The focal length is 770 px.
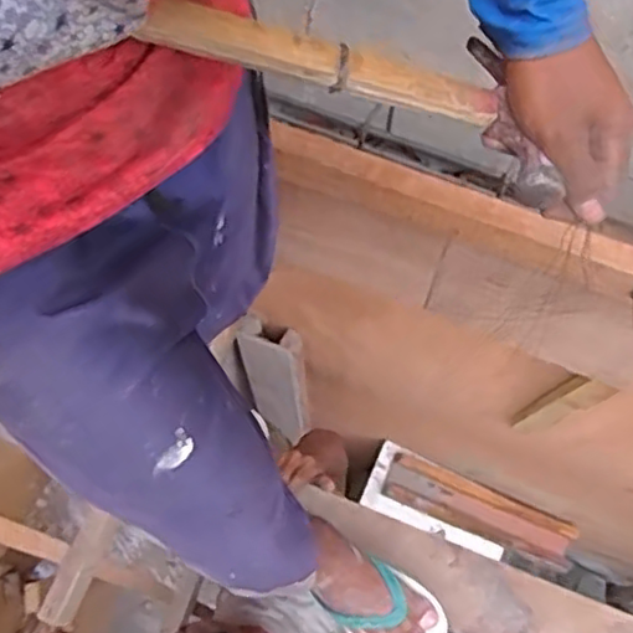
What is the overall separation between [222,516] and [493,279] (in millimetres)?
450

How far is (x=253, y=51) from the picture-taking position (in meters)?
0.435

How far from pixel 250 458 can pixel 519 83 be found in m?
0.327

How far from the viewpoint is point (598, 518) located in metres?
2.433

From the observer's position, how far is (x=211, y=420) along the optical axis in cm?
56.4

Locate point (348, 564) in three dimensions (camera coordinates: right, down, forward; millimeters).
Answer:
(41, 308, 975)

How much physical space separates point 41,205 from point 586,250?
1.533ft

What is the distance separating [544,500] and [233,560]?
2055 millimetres

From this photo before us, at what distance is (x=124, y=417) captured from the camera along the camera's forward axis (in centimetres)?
52.1

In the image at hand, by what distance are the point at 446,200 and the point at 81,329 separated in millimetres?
365

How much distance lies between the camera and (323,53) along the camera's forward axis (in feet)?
1.476

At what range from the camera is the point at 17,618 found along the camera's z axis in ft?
7.616

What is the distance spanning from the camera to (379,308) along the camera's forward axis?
1.608m

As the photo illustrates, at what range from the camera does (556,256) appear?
0.707 m

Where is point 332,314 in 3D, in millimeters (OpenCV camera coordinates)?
(37, -6, 1704)

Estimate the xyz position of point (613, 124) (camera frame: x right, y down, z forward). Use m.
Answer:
(0.183, -0.118, 0.464)

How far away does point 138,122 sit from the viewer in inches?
20.24

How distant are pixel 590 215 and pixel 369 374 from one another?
1425mm
